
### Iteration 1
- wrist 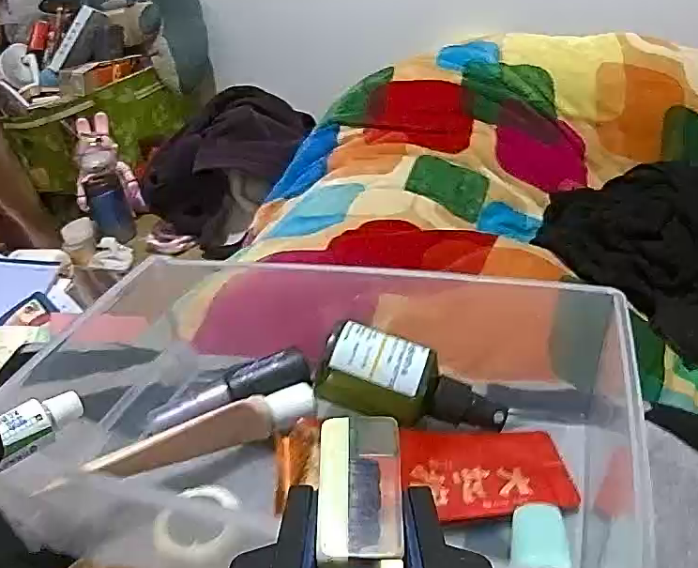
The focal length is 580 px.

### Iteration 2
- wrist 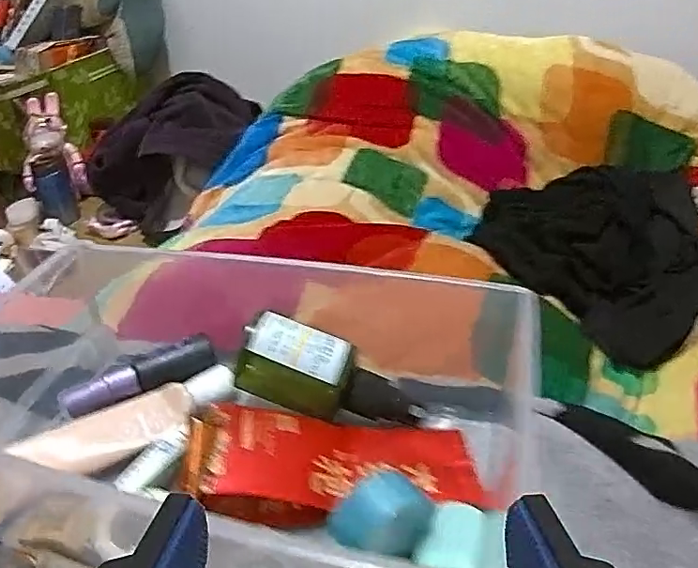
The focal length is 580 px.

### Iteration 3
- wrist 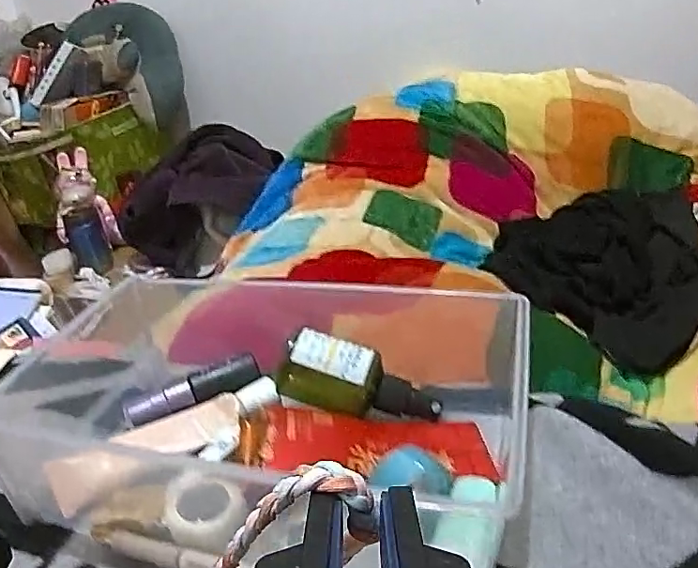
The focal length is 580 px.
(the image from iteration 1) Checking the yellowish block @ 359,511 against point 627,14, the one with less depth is the yellowish block @ 359,511.
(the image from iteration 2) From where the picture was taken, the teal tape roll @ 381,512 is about 19.7 cm away.
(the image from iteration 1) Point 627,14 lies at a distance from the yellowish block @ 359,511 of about 170.7 cm.
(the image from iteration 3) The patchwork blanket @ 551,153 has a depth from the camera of 84.8 cm.
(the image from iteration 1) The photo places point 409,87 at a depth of 83.1 cm.
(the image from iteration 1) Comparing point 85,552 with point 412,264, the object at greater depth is point 412,264.
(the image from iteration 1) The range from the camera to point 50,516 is 20.5 cm.
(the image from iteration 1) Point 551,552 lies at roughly 19.7 cm from the camera.
